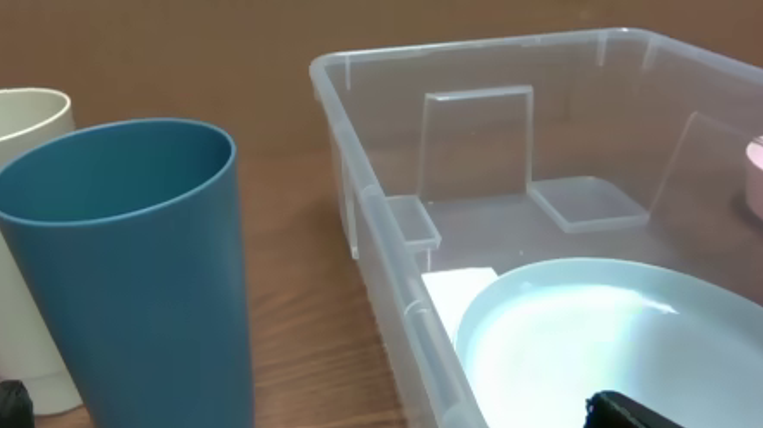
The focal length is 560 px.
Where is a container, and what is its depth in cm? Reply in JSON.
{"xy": [539, 149], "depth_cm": 48.7}
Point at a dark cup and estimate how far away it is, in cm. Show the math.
Location: (166, 397)
Edges: (64, 357), (243, 270)
Size in the image = sqrt((243 - 64)^2 + (357 - 270)^2) = 199 px
Real size: about 7.4 cm
Distance from the camera = focal length * real size / size in the image = 560 * 7.4 / 199 = 20.8 cm
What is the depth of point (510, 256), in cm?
42.1
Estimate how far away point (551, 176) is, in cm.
50.2
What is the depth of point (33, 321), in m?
0.28
